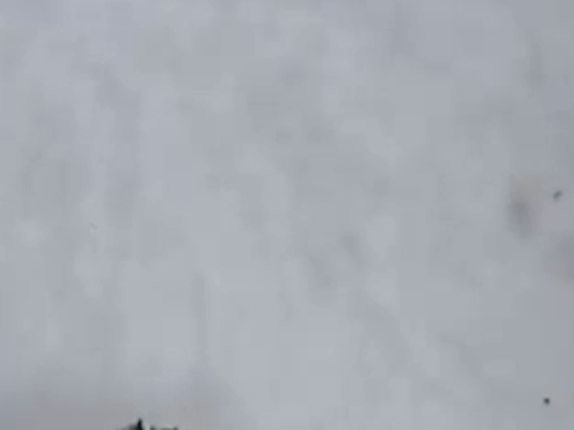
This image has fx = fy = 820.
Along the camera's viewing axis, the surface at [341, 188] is 16.3 centimeters out.
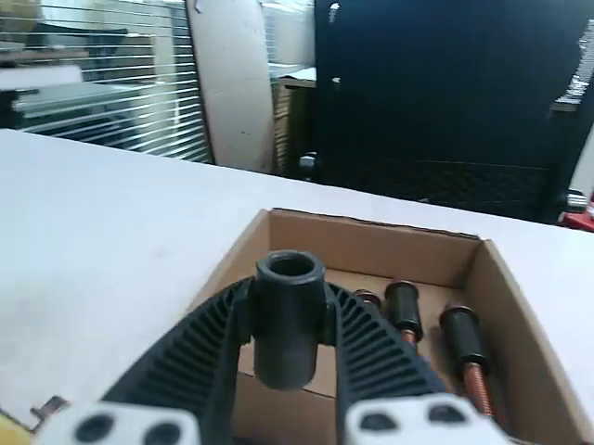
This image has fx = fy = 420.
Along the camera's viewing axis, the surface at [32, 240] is 29.6 centimeters out.
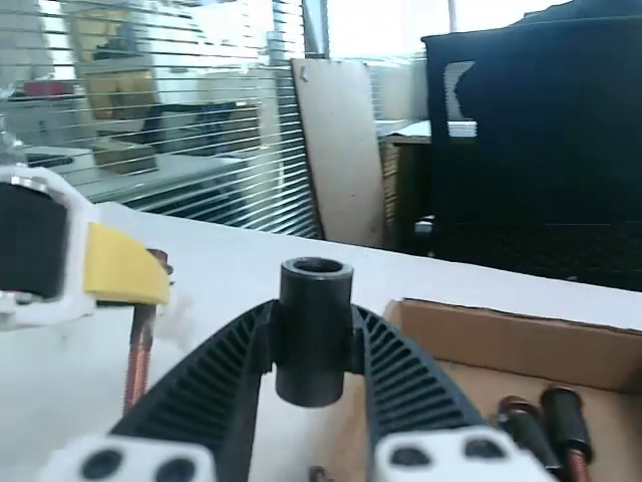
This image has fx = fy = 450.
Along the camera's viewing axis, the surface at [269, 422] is 25.1 centimeters out.
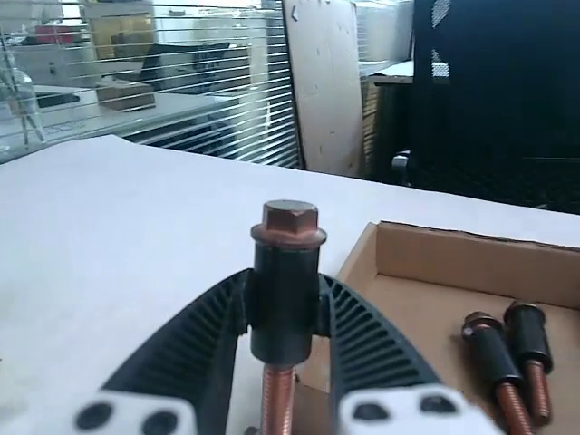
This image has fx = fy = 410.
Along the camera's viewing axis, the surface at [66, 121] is 82.8 centimeters out.
